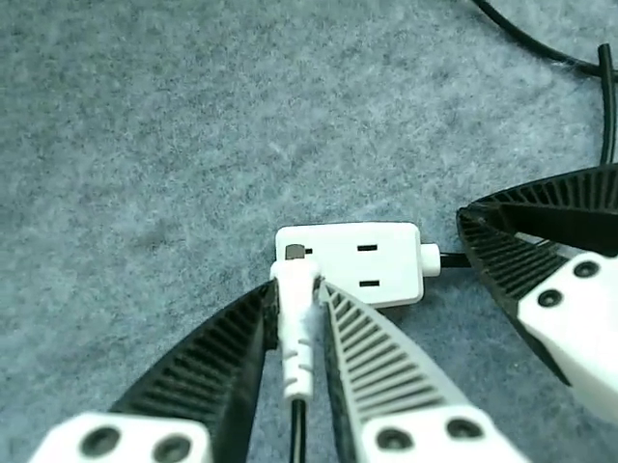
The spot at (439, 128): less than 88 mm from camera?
no
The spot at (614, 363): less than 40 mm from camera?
no
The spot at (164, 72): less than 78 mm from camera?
no
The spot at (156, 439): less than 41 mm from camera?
no
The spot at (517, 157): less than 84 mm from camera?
no
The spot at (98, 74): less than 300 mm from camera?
yes
